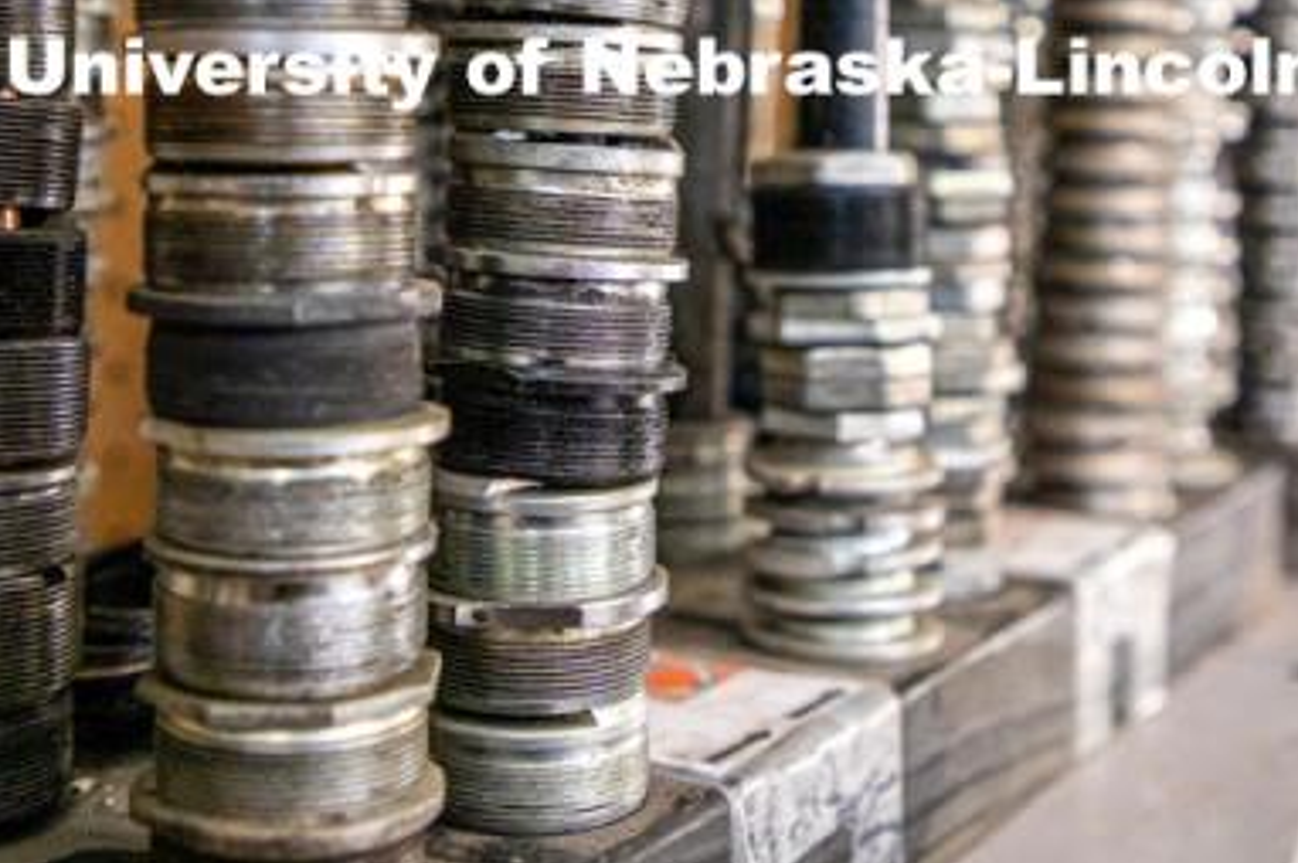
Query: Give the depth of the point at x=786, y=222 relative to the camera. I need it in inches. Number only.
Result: 24.8
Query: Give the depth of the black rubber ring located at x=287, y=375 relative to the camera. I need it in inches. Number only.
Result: 18.6
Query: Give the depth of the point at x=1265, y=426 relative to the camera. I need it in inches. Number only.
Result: 37.2
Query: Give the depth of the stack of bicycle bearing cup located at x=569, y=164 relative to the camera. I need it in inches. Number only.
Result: 20.2
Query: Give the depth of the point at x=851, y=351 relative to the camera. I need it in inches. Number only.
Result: 24.6
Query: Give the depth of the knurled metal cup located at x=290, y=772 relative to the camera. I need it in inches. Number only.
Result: 18.6
